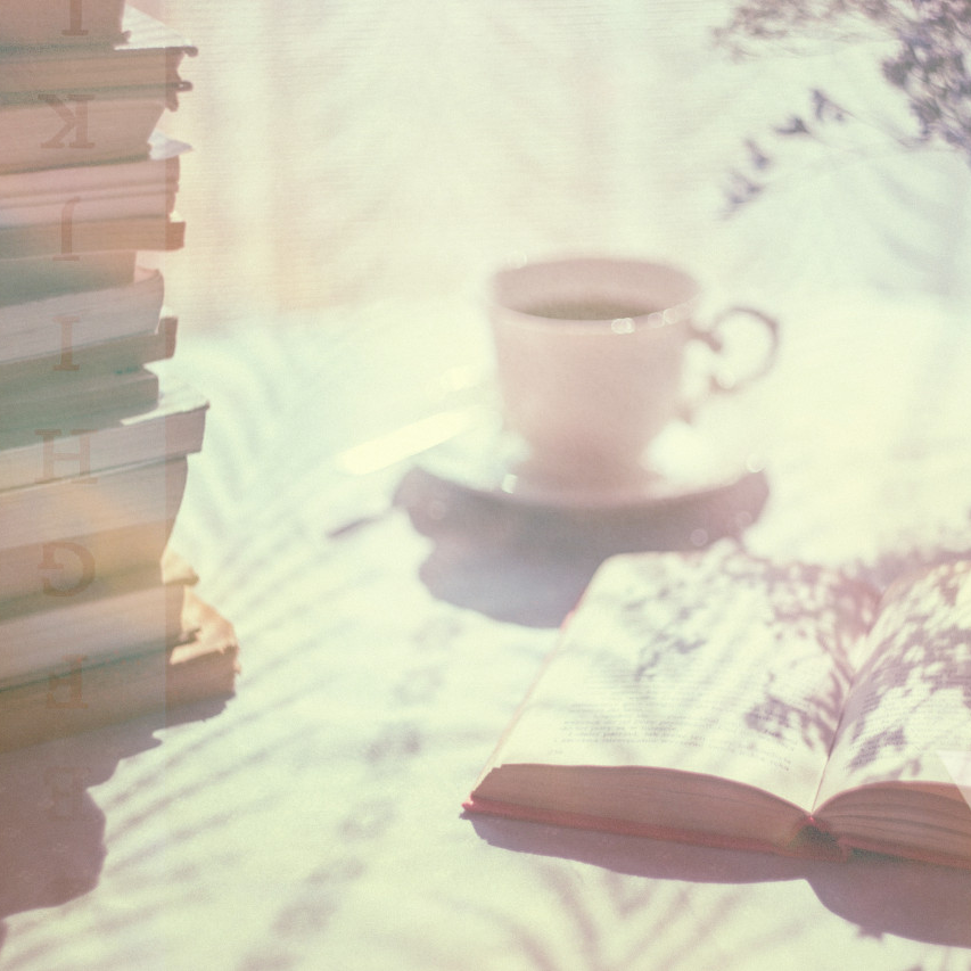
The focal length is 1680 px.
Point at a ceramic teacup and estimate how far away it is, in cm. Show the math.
Pixel: (603, 359)
Edges: (502, 394), (766, 315)
Apparent size = √((766 − 502)² + (394 − 315)²) = 276 px
Real size ≈ 12.6 cm
Distance from the camera = focal length × real size / apparent size = 1680 × 12.6 / 276 = 76.7 cm
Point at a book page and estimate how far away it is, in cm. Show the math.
Pixel: (692, 674)
Edges: (529, 694), (838, 659)
Apparent size = √((838 − 529)² + (694 − 659)²) = 311 px
Real size ≈ 11.6 cm
Distance from the camera = focal length × real size / apparent size = 1680 × 11.6 / 311 = 62.7 cm
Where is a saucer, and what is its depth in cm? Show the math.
Pixel: (643, 486)
Edges: (421, 468), (759, 468)
Apparent size = 759 − 421 = 338 px
Real size ≈ 15.5 cm
Distance from the camera = focal length × real size / apparent size = 1680 × 15.5 / 338 = 77.0 cm
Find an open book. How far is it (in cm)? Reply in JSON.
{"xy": [833, 707], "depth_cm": 61.5}
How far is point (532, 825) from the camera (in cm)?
58.8
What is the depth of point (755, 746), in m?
0.587
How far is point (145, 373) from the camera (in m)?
0.613
